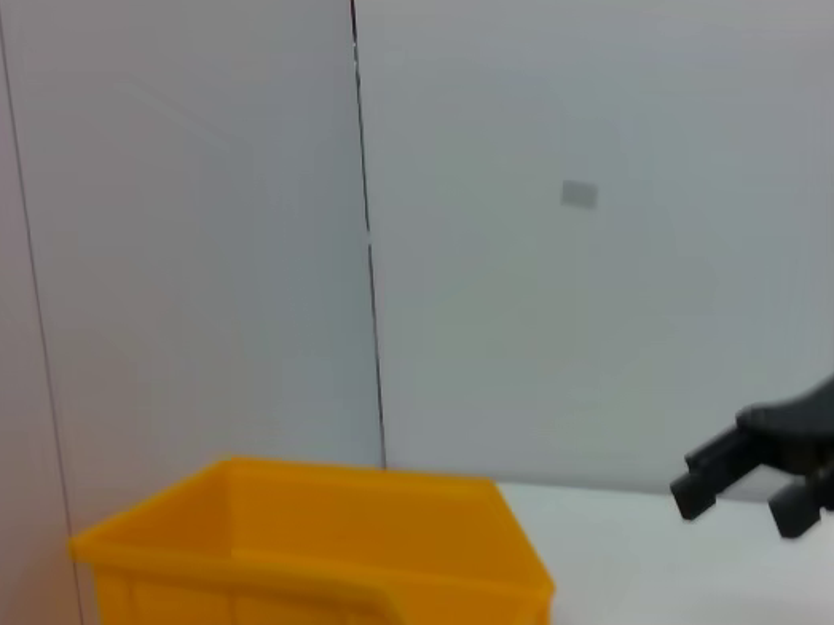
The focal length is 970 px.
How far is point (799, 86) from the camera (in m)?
0.753
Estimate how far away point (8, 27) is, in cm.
51.6
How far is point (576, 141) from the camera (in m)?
0.818
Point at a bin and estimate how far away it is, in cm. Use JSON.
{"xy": [326, 557], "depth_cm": 59.3}
